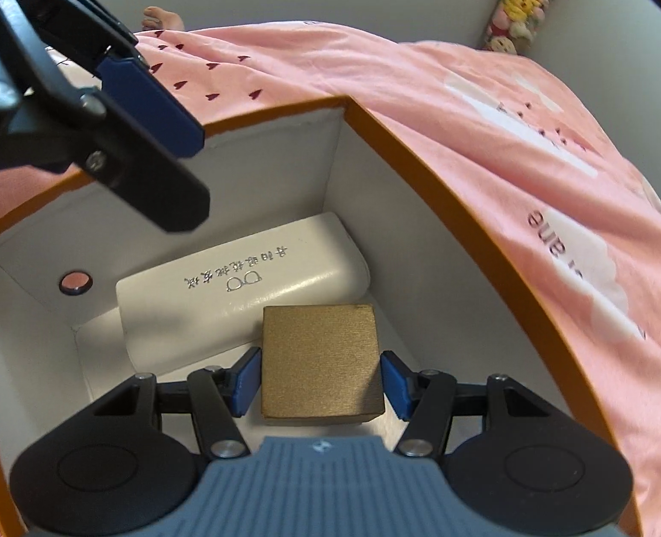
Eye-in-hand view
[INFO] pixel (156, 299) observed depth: 17.3cm
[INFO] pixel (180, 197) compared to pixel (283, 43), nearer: pixel (180, 197)
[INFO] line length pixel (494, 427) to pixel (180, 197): 10.1cm
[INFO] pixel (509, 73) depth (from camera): 51.9cm
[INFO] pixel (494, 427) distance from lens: 6.0cm
